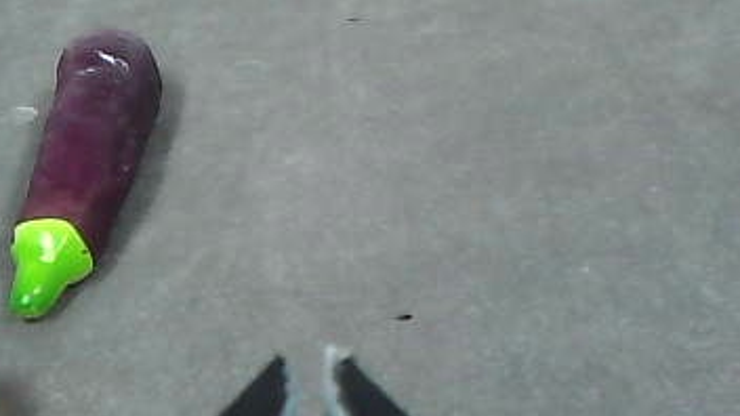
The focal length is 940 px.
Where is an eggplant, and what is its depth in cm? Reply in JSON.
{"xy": [108, 82], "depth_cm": 38.1}
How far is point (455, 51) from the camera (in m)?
0.47
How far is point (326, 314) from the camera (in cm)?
31.7
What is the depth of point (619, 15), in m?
0.50
